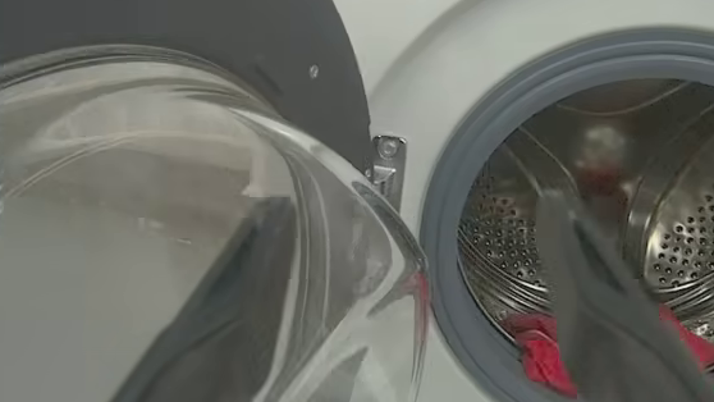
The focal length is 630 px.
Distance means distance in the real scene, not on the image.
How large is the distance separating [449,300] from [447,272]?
0.024 meters

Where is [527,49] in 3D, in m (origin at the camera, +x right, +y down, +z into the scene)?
(0.117, -0.103, 0.410)

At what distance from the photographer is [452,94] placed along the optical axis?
17.21 inches

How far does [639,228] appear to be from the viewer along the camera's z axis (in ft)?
2.483

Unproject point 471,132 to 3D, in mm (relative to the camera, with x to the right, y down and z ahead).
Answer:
(83, -48, 440)

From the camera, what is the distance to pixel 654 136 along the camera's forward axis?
70.1cm

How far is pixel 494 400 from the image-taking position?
0.525m

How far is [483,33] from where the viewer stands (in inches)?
16.30

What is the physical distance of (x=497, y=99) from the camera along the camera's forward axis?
0.427m

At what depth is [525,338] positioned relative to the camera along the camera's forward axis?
1.869 ft

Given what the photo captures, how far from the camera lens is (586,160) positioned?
743mm

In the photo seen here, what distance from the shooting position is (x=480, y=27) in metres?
0.412

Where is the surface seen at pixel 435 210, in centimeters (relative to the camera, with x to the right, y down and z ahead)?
(6.0, 0.7, 47.1)

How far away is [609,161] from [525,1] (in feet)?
1.308
